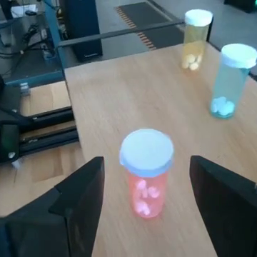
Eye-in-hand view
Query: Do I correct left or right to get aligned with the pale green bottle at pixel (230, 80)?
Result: right
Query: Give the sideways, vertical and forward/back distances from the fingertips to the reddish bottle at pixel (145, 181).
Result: 0.002 meters to the left; 0.016 meters down; 0.010 meters forward
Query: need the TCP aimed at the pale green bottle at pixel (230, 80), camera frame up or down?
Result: up
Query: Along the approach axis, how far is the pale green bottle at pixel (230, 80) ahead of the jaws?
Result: ~0.097 meters
